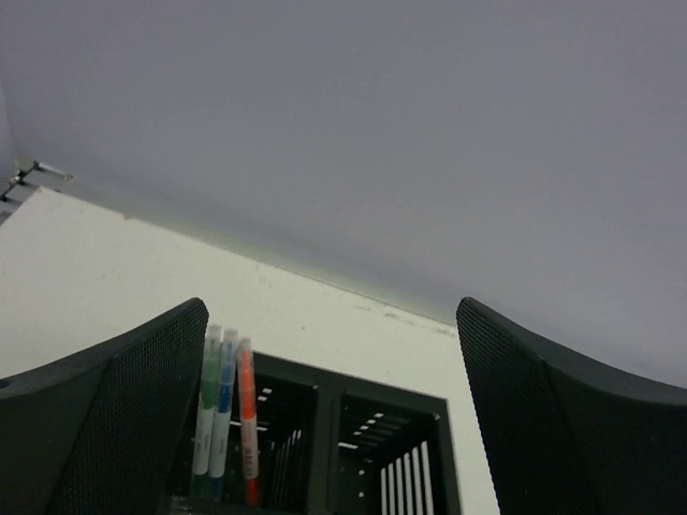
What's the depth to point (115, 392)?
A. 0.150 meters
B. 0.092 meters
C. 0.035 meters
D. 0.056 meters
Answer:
B
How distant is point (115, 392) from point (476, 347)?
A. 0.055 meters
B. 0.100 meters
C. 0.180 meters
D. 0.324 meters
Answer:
B
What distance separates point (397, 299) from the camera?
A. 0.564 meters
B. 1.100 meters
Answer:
A
